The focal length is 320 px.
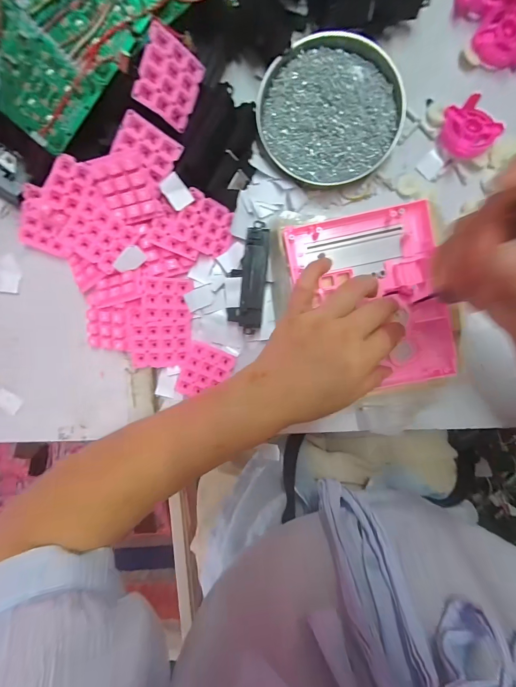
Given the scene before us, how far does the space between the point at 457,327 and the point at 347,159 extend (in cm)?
19.3

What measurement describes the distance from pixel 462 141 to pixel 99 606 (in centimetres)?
46.6

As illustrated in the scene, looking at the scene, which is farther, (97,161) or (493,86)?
(493,86)

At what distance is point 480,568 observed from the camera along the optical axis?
0.229 m

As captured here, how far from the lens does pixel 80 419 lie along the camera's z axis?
1.161ft

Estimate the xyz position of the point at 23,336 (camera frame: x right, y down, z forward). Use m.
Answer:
(-0.262, -0.008, 0.354)

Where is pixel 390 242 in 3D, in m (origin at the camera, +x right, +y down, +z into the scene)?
(0.126, -0.097, 0.302)

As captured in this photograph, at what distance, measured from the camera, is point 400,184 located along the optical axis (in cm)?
32.3

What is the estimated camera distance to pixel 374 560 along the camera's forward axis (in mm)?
237

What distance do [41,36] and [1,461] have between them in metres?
1.214

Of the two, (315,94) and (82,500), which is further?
(315,94)

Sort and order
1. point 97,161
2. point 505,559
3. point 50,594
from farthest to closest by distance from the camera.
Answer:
point 97,161
point 505,559
point 50,594

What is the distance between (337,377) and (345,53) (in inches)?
12.56

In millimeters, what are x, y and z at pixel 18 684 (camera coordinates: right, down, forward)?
(-115, 164, 152)

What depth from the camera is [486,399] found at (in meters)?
0.344

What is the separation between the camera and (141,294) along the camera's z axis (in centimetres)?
31.3

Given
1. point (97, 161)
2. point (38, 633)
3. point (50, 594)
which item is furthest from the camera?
point (97, 161)

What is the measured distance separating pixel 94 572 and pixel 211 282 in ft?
0.853

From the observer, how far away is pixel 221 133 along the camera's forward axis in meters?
0.306

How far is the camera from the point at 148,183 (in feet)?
0.974

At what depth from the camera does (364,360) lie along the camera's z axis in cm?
24.0

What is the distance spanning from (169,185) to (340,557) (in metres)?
0.342

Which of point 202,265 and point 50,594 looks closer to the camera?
point 50,594
